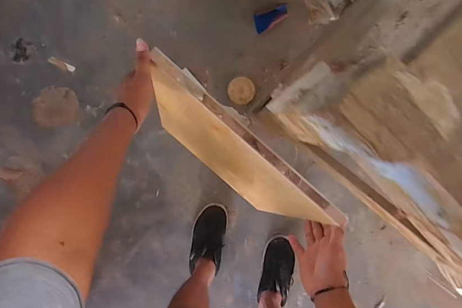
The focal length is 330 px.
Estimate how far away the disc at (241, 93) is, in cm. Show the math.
Edge pixels: (241, 76), (241, 106)
Physical size ≈ 9.5 cm
Size in pixels = 106 - 76 = 30 px
Depth = focal length * physical size / size in pixels = 330 * 9.5 / 30 = 104.5 cm
